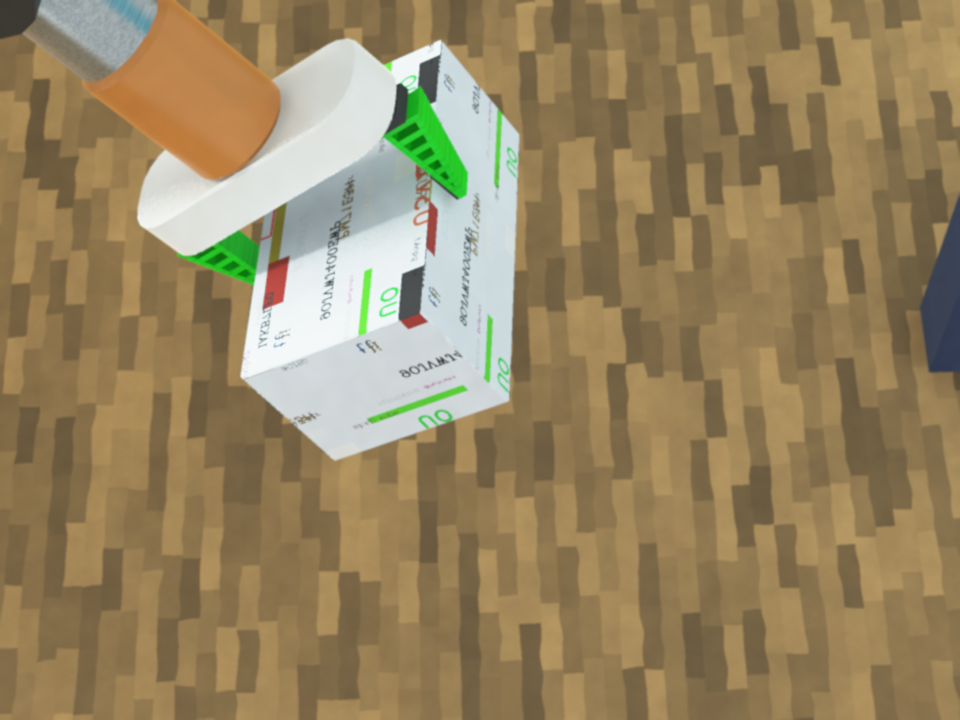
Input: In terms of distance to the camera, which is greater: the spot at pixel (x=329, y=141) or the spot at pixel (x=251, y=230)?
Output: The spot at pixel (x=251, y=230).
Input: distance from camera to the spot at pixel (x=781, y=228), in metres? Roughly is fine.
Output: 2.2 m.
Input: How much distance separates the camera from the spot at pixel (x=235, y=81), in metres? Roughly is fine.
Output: 0.8 m.
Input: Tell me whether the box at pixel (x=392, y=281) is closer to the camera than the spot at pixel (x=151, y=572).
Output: Yes.
